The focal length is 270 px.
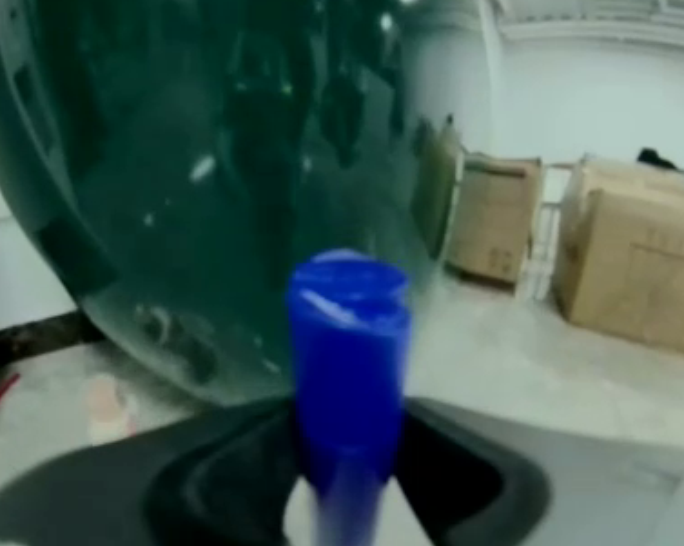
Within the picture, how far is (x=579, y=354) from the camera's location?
1.915 feet

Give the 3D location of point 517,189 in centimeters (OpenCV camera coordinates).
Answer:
(62.6, -29.3, 85.1)

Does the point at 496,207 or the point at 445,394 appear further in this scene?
the point at 496,207

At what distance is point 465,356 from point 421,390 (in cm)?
17.7

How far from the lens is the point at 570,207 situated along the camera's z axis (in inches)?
37.50

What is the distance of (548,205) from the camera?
1634 millimetres

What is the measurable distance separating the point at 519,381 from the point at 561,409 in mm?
105

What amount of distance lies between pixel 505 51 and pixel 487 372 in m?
3.998

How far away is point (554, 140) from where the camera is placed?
2527 millimetres

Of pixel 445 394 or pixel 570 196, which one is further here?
pixel 570 196

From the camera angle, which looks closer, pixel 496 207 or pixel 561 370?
pixel 561 370

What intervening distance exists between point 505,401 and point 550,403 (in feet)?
0.333

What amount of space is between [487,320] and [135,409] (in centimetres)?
90.4

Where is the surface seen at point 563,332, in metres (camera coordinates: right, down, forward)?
(0.677, 0.189, 0.700)

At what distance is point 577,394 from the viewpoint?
0.450m

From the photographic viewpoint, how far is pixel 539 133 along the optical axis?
2606 millimetres

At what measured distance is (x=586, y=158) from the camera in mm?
919

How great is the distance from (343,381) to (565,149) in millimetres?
3816

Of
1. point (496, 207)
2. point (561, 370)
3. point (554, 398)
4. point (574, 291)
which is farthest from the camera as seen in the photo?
point (496, 207)

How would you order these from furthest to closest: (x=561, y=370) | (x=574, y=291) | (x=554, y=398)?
(x=574, y=291), (x=561, y=370), (x=554, y=398)

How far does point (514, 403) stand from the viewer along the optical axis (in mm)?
448

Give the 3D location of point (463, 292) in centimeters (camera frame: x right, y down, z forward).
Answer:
(46.1, 7.8, 98.9)

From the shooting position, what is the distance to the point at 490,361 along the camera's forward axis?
1.909ft
